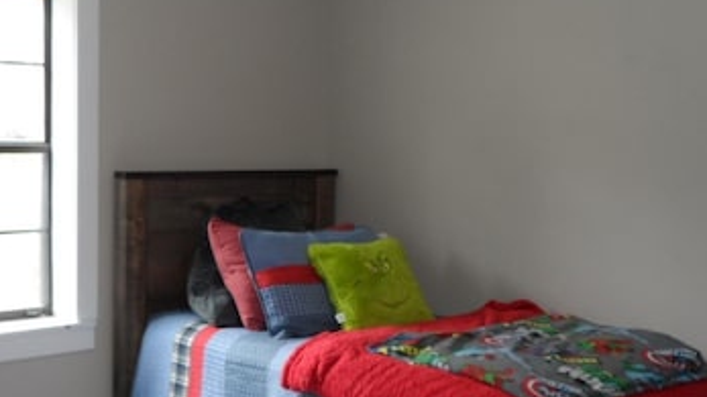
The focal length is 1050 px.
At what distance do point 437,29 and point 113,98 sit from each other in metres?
1.29

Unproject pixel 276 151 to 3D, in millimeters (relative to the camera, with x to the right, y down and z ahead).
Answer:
(-328, -198, 4424)

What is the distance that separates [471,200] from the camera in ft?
13.3

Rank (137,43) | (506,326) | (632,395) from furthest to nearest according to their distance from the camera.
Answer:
(137,43), (506,326), (632,395)

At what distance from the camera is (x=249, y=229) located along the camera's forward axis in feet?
12.6

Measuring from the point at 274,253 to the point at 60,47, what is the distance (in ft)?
3.61

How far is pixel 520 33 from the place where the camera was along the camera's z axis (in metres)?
3.86

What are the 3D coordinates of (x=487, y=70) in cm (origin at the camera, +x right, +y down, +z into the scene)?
(51, -48, 398)

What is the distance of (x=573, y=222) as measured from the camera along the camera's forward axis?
3698mm

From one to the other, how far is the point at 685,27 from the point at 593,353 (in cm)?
112

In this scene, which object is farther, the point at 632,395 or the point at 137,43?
the point at 137,43

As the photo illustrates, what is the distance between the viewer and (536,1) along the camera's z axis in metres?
3.80

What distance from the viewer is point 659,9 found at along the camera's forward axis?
3.43 metres

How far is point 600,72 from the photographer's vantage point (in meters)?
3.60

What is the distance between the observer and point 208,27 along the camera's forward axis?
415 cm

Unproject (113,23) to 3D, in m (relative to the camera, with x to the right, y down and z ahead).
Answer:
(-0.89, -0.65, 3.85)

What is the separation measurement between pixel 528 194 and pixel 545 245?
0.20 meters

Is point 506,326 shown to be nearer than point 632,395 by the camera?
No

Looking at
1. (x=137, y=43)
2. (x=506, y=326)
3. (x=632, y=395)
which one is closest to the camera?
(x=632, y=395)

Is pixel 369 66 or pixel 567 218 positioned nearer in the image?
pixel 567 218

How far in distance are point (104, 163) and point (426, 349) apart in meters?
1.53

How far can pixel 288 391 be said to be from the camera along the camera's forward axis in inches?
125

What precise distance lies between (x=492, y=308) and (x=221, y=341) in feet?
3.18
